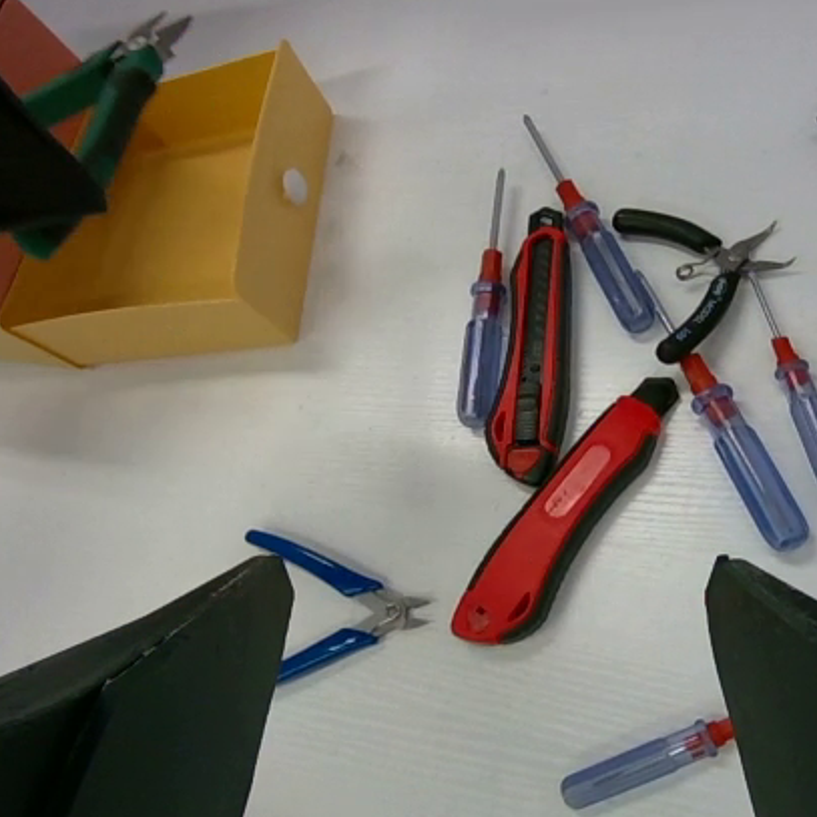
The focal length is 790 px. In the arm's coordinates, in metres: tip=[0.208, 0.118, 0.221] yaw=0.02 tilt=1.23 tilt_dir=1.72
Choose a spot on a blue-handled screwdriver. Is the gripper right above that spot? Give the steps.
Blue-handled screwdriver: pixel (651, 759)
Where the gripper would land: (677, 675)
Offset right in the image ≈ -0.012 m
Offset up in the image ≈ -0.035 m
Image right, in the arm's axes = (cos(yaw), sin(yaw)) = (cos(0.02), sin(0.02)) = (1.000, 0.020)
Image up, in the arm's axes = (-sin(yaw), cos(yaw)) = (-0.020, 1.000)
Move = offset right × image right + offset up × image up = -0.012 × (1.000, 0.020) + (-0.035) × (-0.020, 1.000) = (-0.011, -0.035) m
New position = tip + move = (0.208, 0.118) + (-0.011, -0.035) = (0.197, 0.083) m
Distance to move = √((-0.011)² + (-0.035)²) = 0.037 m
Lined up (within 0.02 m)? 0.037 ≥ 0.02, so no
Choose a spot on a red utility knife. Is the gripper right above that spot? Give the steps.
Red utility knife: pixel (567, 512)
Where the gripper would land: (677, 675)
Offset right in the image ≈ -0.042 m
Offset up in the image ≈ 0.073 m
Image right, in the arm's axes = (cos(yaw), sin(yaw)) = (cos(0.02), sin(0.02)) = (1.000, 0.020)
Image up, in the arm's axes = (-sin(yaw), cos(yaw)) = (-0.020, 1.000)
Move = offset right × image right + offset up × image up = -0.042 × (1.000, 0.020) + 0.073 × (-0.020, 1.000) = (-0.043, 0.072) m
New position = tip + move = (0.208, 0.118) + (-0.043, 0.072) = (0.165, 0.190) m
Distance to move = √((-0.043)² + 0.072²) = 0.084 m
Lined up (within 0.02 m)? 0.084 ≥ 0.02, so no
